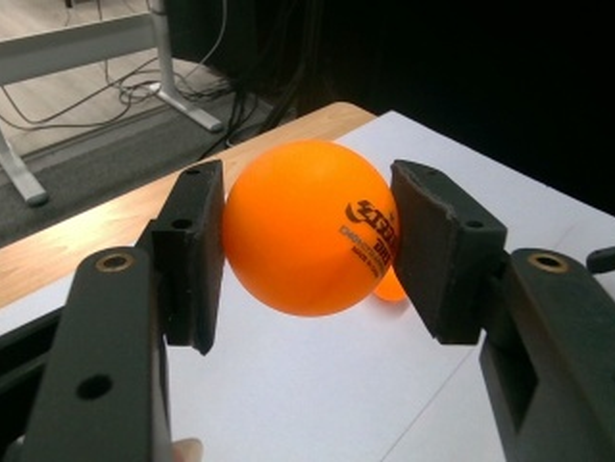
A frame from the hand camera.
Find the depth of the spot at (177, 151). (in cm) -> 176.8
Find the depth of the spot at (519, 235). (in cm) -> 49.2
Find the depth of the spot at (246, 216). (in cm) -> 9.9
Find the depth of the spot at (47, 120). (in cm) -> 185.2
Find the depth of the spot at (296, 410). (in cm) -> 31.4
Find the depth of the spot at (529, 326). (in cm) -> 7.0
